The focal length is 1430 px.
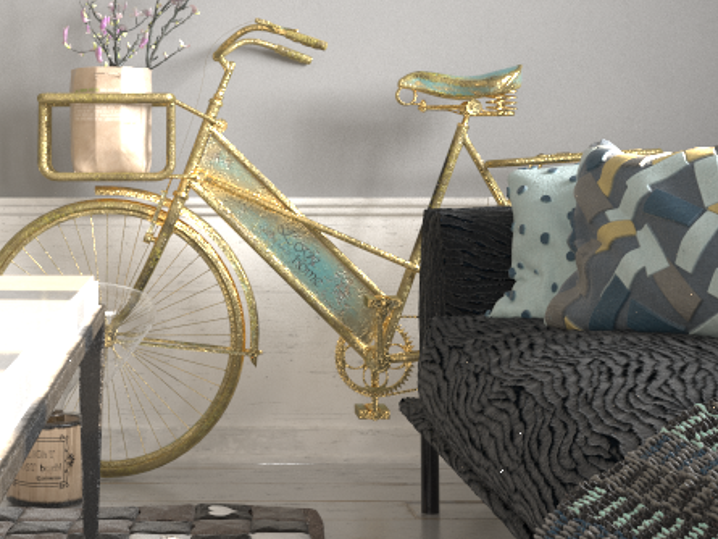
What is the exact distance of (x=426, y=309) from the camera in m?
2.76

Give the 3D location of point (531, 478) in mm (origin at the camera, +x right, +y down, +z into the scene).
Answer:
(196, 237, 1737)

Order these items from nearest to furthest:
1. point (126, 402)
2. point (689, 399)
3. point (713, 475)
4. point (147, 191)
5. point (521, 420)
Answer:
point (713, 475), point (689, 399), point (521, 420), point (147, 191), point (126, 402)

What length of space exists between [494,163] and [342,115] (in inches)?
15.7

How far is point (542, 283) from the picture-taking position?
251cm

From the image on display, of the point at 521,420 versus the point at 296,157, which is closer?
the point at 521,420

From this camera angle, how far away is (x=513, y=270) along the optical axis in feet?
8.59

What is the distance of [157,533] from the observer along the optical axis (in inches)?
101

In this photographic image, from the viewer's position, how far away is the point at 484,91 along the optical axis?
10.0 feet

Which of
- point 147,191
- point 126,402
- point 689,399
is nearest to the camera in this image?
point 689,399

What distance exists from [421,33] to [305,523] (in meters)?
1.21

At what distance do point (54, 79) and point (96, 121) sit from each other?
0.30 metres

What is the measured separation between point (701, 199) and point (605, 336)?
0.25 metres

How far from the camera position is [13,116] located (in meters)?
3.21

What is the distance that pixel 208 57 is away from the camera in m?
3.26

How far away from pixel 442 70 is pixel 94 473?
1.62 metres

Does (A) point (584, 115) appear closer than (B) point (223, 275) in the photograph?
No

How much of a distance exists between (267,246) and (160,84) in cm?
47

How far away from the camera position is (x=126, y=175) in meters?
3.00

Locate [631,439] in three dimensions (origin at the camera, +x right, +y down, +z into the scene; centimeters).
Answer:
(29, 18, 162)

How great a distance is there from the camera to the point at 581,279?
2347mm

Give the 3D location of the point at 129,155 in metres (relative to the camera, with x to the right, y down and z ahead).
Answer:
(-0.49, -0.24, 3.01)

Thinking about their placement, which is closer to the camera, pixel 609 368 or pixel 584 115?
pixel 609 368
